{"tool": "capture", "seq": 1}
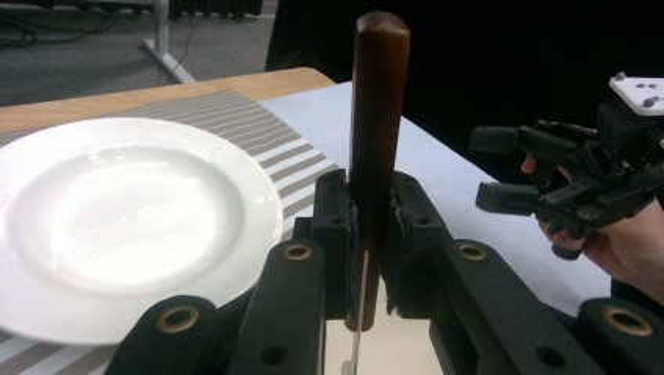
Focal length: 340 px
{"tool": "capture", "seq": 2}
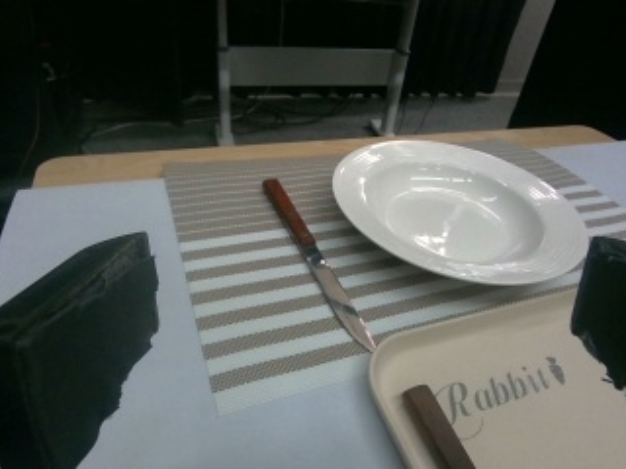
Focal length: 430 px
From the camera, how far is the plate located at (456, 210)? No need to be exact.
Around 40 cm
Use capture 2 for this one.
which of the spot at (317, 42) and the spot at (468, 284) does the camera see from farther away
The spot at (317, 42)
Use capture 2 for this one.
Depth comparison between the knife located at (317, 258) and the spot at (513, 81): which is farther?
The spot at (513, 81)
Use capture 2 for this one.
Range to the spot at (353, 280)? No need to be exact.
Around 32 cm
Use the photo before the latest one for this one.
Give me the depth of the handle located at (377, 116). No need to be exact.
Around 8 cm
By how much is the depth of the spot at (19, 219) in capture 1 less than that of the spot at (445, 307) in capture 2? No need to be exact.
8 cm
